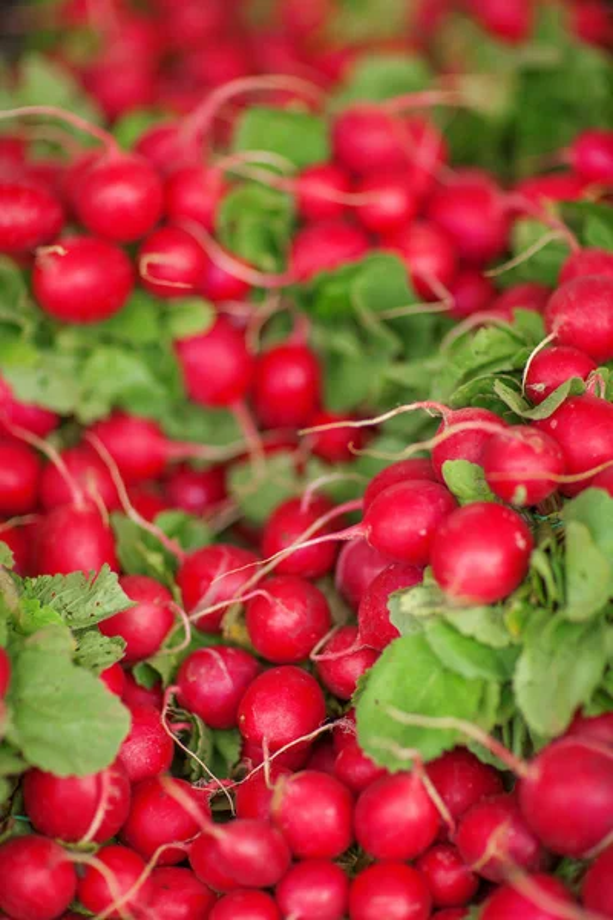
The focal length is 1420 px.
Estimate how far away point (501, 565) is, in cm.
40.0
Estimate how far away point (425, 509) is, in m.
0.424
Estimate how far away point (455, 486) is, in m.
0.427
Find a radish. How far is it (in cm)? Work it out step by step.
Position in the image: (77, 804)
Endpoints: (25, 804), (129, 804)
Apparent span = 129 - 25 = 104 px
Physical span ≈ 3.0 cm
Depth = focal length * physical span / apparent span = 1420 * 3.0 / 104 = 41.0 cm
